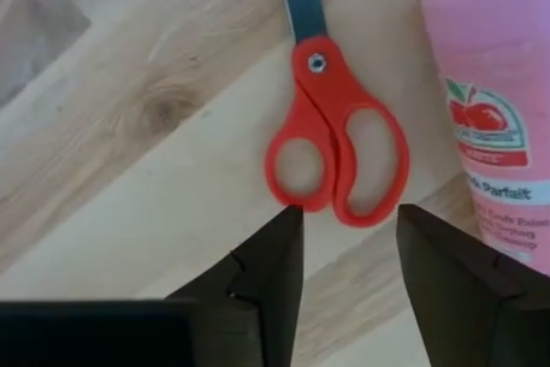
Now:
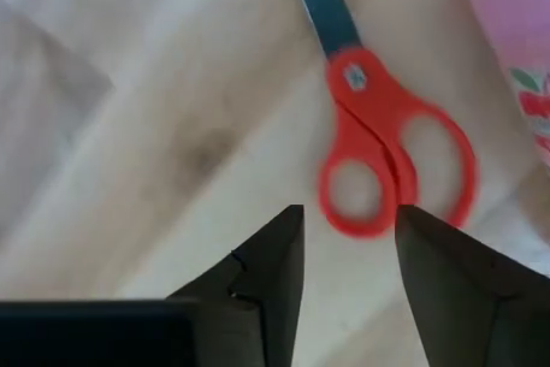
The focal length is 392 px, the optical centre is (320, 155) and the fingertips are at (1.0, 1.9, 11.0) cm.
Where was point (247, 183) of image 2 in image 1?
[201, 142]
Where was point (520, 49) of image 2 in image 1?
[456, 64]
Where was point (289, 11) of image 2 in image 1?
out of view
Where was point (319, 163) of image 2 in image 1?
[270, 135]
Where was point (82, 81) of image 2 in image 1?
[58, 11]
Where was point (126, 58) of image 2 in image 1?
out of view
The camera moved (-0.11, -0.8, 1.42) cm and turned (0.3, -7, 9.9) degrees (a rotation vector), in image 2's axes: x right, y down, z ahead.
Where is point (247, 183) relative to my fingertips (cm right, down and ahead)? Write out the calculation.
Same point in image 1: (201, 142)
Lens distortion: small
Corrected for the turn = (201, 142) rotated by (-0.3, 7, -9.9) degrees = (251, 160)
Parallax in y = 160 - 183 = -23 px
Pixels from centre = 160 - 155 = 5 px
Depth = (focal length * move down - pixels from centre * move ahead) / parallax = (392 * (-0.8) - 5 * 1.42) / (-23) = (-313.6 - 7.1) / (-23) = -320.7 / (-23) = 13.9 cm
Right of the camera = (x - centre x) * depth / focal length = (247 - 320) * 13.9 / 392 = -2.6 cm
Down from the camera = (y - centre y) * depth / focal length = (183 - 155) * 13.9 / 392 = 1.0 cm
From the fingertips = (right, down, depth) - fingertips = (-2.6, 1.0, 13.9) - (1.0, 1.9, 11.0) = (-3.6, -0.9, 2.9) cm
Would the fingertips close on that exact spot? no
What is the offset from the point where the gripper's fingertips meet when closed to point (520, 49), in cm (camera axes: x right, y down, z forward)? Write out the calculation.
Same point in image 1: (456, 64)
Lens distortion: small
Corrected for the turn = (456, 64) rotated by (-0.3, 7, -9.9) degrees = (493, 34)
Parallax in x = 493 - 520 = -27 px
Pixels from centre = 493 - 320 = 173 px
Depth = (focal length * move right - pixels from centre * move ahead) / parallax = (392 * (-0.11) - 173 * 1.42) / (-27) = (-43.12 - 245.66) / (-27) = -288.78 / (-27) = 10.7 cm
Right of the camera = (x - centre x) * depth / focal length = (520 - 320) * 10.7 / 392 = 5.5 cm
Down from the camera = (y - centre y) * depth / focal length = (49 - 155) * 10.7 / 392 = -2.9 cm
From the fingertips = (right, down, depth) - fingertips = (5.5, -2.9, 10.7) - (1.0, 1.9, 11.0) = (4.5, -4.8, -0.3) cm
Would the fingertips close on that exact spot? no
